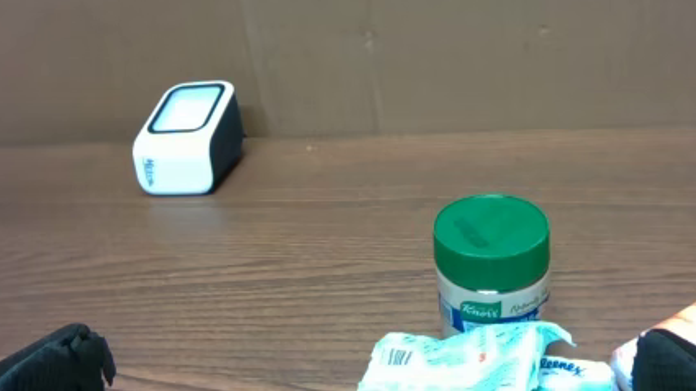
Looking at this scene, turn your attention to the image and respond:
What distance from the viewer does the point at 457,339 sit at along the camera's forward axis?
0.29m

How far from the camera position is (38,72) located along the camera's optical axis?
75.2 cm

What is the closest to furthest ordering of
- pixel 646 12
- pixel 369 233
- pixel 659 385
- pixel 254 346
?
pixel 659 385, pixel 254 346, pixel 369 233, pixel 646 12

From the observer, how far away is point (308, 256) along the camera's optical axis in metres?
0.45

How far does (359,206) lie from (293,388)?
20.8 cm

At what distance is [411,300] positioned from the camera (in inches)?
15.00

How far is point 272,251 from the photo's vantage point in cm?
46.1

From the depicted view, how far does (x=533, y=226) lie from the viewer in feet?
0.95

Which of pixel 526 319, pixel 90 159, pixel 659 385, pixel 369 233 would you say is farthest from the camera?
pixel 90 159

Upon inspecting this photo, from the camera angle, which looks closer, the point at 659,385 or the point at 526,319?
the point at 659,385

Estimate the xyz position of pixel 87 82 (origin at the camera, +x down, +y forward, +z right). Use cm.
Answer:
(-15.6, 73.7, -35.5)

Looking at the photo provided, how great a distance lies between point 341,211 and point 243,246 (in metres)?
0.09

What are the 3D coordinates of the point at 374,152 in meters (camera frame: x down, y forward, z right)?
(-0.049, 0.603, 0.031)

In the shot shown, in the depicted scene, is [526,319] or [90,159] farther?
[90,159]

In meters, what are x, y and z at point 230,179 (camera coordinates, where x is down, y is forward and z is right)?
(-0.019, 0.598, -0.129)

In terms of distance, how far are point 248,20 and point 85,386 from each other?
58.5 cm

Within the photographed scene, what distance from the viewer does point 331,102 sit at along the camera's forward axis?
0.65 m

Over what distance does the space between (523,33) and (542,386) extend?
39.6 centimetres

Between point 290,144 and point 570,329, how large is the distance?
0.41 meters

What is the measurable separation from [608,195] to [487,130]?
0.19m

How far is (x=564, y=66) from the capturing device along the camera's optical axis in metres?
0.55

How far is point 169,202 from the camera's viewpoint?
1.877 ft
